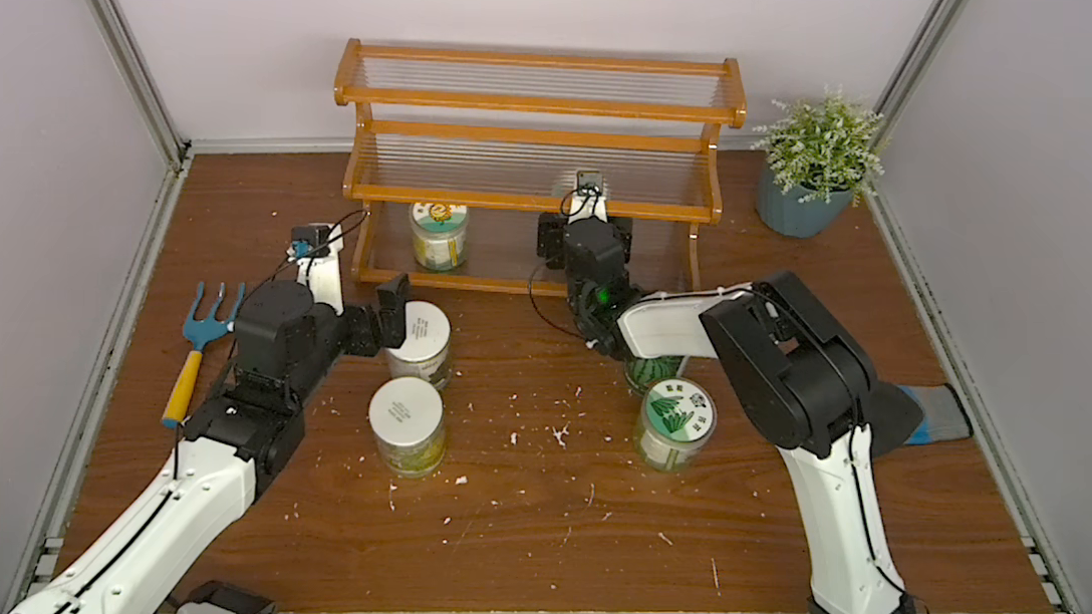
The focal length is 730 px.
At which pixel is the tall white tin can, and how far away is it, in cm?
(405, 413), 82.6 cm
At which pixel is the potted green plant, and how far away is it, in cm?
(798, 190), 101.1 cm
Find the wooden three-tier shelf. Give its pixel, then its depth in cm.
(622, 126), 127.9 cm
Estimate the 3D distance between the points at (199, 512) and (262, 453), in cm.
7.1
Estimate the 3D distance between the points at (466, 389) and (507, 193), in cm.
26.5
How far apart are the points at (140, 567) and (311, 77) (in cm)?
56.2
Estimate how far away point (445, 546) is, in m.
0.83
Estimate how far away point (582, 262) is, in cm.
82.7
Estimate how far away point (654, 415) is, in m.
0.84
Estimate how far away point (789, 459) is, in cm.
61.0
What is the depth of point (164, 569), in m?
0.49
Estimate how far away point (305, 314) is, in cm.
62.7
